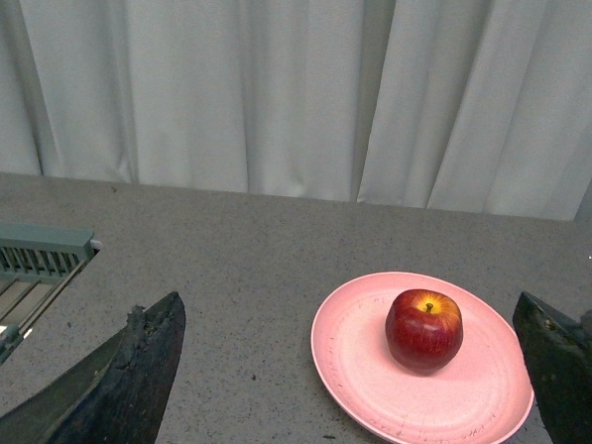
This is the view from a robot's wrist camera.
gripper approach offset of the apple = 202 mm
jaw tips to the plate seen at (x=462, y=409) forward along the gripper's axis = 164 mm
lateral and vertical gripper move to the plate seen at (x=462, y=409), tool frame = Right by 139 mm, down by 271 mm
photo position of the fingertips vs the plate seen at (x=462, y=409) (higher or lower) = Higher
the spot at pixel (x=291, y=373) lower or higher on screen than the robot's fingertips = Lower
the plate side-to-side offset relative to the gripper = Right by 139 mm
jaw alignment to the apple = Right by 99 mm, down by 197 mm
